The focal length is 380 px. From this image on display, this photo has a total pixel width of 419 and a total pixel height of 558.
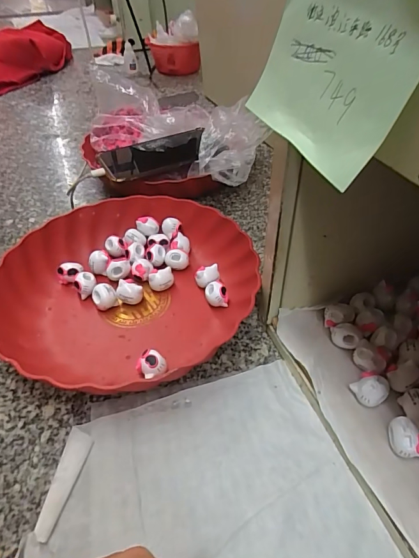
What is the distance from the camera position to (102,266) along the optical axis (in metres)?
0.409

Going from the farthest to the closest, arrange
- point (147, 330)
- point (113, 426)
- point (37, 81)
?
point (37, 81) → point (147, 330) → point (113, 426)

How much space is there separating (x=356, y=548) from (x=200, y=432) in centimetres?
12.2

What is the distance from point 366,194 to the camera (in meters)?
0.258

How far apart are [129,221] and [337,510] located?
342mm

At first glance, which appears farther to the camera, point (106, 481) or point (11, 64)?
point (11, 64)

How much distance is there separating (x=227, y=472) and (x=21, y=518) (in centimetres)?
13.8

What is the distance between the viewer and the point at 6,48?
97.0cm

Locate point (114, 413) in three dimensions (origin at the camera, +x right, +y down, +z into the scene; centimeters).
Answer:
(-7.5, 10.5, 30.5)

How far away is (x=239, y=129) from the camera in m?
0.468

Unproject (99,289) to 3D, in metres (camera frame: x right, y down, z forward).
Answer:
(-0.107, 0.010, 0.377)

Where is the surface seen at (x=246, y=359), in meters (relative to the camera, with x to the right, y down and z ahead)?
(0.033, 0.071, 0.337)

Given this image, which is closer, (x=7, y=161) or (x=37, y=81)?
(x=7, y=161)

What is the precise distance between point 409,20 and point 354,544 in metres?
0.275

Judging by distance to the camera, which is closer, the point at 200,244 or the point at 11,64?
the point at 200,244

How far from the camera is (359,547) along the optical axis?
0.767 ft

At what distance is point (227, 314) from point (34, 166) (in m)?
0.451

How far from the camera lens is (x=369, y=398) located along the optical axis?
0.272 metres

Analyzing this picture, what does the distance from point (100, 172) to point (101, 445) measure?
0.326 metres

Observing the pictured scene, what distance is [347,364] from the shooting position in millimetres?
309

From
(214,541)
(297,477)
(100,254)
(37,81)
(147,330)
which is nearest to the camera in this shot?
(214,541)

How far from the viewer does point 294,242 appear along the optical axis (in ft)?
0.929

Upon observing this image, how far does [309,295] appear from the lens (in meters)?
0.328
